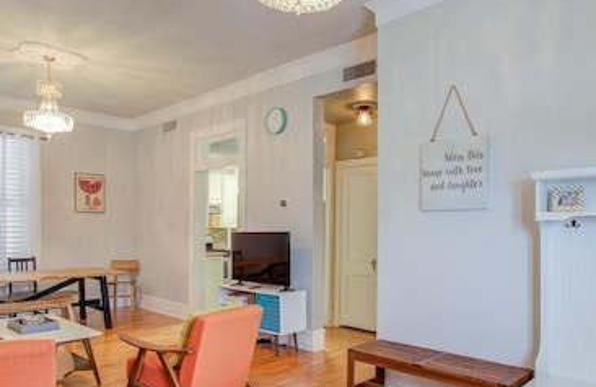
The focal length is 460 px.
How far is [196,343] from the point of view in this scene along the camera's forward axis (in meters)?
2.66

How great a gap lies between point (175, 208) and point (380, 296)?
13.2 feet

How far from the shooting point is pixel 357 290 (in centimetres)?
585

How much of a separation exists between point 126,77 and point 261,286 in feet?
9.51

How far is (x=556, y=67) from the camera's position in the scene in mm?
2798

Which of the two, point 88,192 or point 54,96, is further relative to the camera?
point 88,192

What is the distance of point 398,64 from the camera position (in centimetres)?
359

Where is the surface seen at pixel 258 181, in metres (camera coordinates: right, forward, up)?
(-0.47, 5.44, 0.12)

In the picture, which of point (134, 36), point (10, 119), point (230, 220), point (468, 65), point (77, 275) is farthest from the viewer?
point (230, 220)

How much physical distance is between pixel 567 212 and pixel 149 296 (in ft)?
20.0

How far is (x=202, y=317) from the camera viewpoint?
2674mm

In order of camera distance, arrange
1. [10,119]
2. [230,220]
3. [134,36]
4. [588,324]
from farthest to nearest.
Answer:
[230,220] → [10,119] → [134,36] → [588,324]

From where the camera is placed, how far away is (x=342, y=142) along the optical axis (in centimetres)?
630

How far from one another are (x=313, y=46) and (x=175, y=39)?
1.30 m

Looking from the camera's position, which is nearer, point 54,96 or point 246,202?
point 54,96

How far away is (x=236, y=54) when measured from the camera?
4.80 metres

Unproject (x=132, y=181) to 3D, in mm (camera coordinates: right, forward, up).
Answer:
(-2685, 7556, 166)

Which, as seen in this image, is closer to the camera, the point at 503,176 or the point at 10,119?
the point at 503,176

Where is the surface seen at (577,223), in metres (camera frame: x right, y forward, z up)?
(1.60, 2.62, -0.18)

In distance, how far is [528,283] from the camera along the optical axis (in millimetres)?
2805

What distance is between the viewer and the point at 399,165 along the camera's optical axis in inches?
138

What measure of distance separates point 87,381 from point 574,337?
3641 millimetres

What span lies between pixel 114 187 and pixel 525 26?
246 inches
